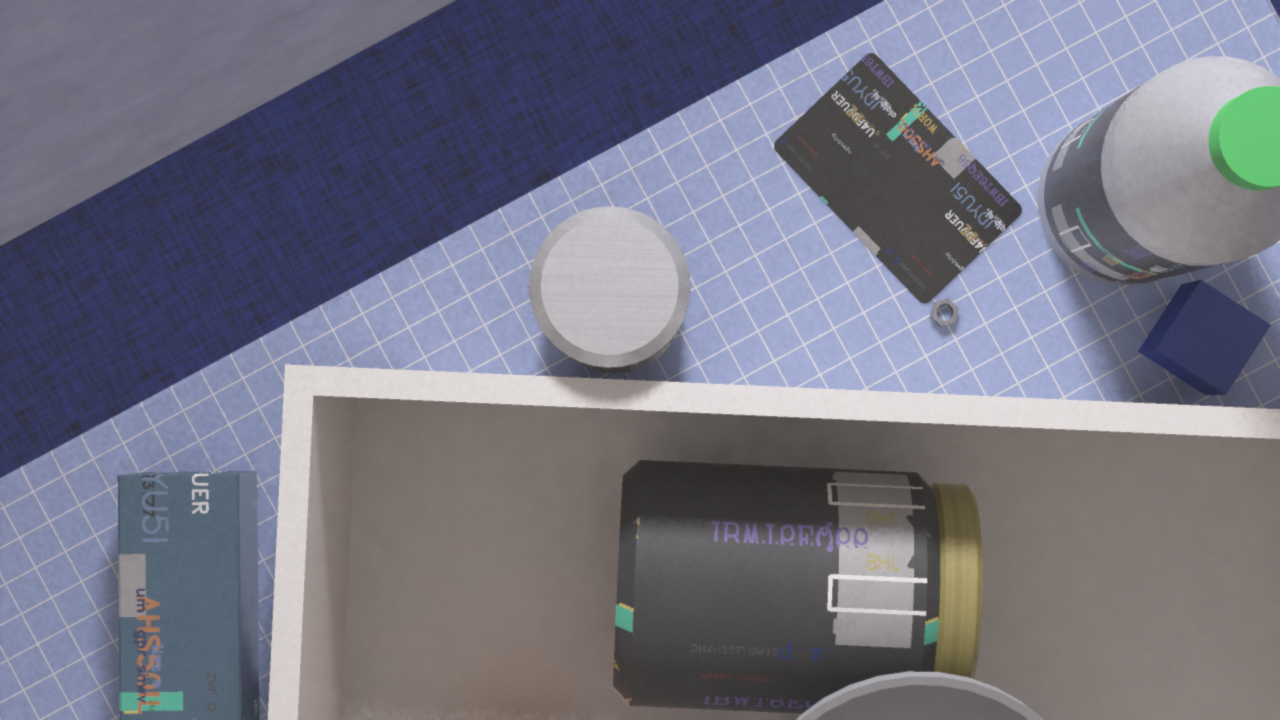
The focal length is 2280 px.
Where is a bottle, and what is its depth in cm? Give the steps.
Position in the image: (1169, 175)
Endpoints: (1143, 83), (1189, 271)
Size in the image = √((1189 − 1143)² + (271 − 83)²) = 194 px
True size ≈ 6.5 cm
Distance = focal length × true size / size in the image = 2280 × 6.5 / 194 = 76.4 cm
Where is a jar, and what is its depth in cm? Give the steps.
Position in the image: (789, 583)
Endpoints: (617, 582), (981, 598)
Size in the image = √((981 − 617)² + (598 − 582)²) = 364 px
True size ≈ 12.6 cm
Distance = focal length × true size / size in the image = 2280 × 12.6 / 364 = 78.9 cm
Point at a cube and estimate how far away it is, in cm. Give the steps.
Position in the image: (1204, 338)
Endpoints: (1164, 312), (1245, 364)
Size in the image = √((1245 − 1164)² + (364 − 312)²) = 96 px
True size ≈ 3.6 cm
Distance = focal length × true size / size in the image = 2280 × 3.6 / 96 = 85.5 cm
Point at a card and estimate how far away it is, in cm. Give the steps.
Position in the image: (897, 178)
Endpoints: (821, 98), (974, 258)
Size in the image = √((974 − 821)² + (258 − 98)²) = 221 px
True size ≈ 8.6 cm
Distance = focal length × true size / size in the image = 2280 × 8.6 / 221 = 88.7 cm
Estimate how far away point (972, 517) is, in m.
0.801
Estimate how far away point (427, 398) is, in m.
0.757
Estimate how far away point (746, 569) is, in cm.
78.5
